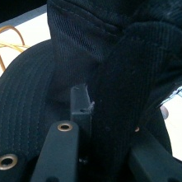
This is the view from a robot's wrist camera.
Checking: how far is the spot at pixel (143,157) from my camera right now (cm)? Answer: It's roughly 6.2cm from the lens.
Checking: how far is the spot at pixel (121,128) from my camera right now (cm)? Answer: It's roughly 6.9cm from the lens.
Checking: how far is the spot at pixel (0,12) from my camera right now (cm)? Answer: It's roughly 135.0cm from the lens.
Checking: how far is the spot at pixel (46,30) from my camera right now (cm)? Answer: It's roughly 64.0cm from the lens.
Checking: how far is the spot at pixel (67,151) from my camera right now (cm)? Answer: It's roughly 6.0cm from the lens.
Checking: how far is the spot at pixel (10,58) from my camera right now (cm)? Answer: It's roughly 54.3cm from the lens.
